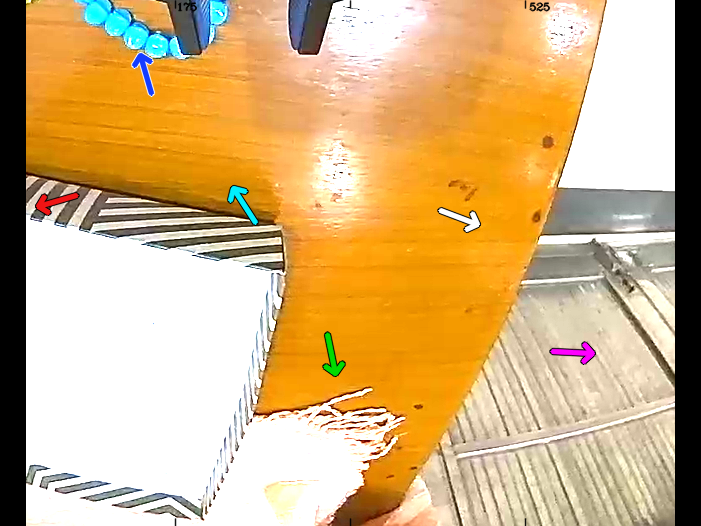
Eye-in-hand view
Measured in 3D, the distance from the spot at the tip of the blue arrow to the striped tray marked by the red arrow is 0.07m.
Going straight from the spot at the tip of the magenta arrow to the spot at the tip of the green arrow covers 0.94m.
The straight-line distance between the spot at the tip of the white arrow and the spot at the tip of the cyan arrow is 0.12m.
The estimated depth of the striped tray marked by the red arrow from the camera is 0.17m.
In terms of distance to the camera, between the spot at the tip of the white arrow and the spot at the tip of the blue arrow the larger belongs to the spot at the tip of the white arrow.
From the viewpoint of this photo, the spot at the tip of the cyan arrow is 0.22m away.
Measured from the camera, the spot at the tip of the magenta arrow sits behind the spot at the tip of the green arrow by 0.75m.
